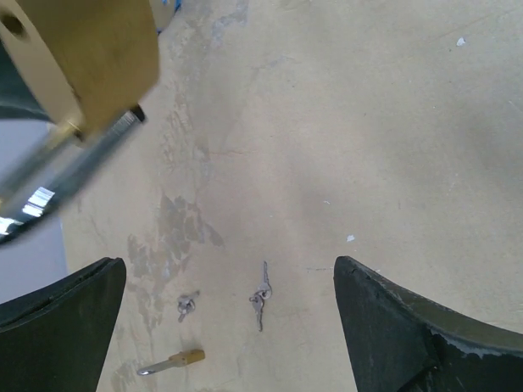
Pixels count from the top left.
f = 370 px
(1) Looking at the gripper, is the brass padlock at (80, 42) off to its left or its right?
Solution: left
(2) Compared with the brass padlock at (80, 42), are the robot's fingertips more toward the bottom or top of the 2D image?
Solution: bottom
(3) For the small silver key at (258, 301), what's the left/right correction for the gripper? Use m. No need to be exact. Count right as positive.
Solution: +0.02
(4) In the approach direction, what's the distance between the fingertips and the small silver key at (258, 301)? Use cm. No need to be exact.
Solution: 9
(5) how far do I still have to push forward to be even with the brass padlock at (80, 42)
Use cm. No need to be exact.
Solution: 1
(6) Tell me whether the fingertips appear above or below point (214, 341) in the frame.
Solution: above
